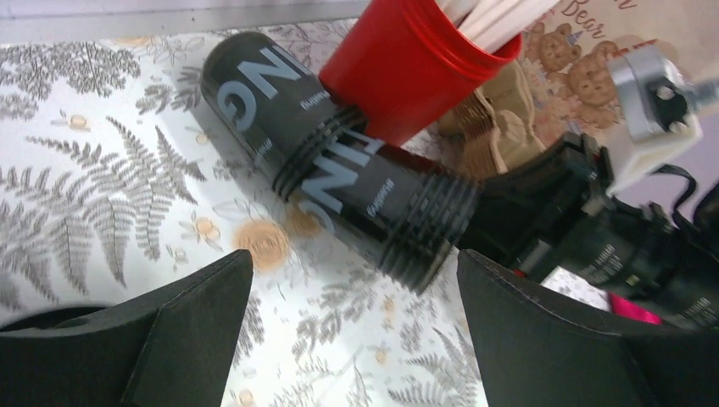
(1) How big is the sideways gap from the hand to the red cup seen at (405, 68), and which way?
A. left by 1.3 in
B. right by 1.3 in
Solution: B
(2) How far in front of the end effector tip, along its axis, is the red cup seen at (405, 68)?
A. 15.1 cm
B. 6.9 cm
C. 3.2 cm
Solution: A
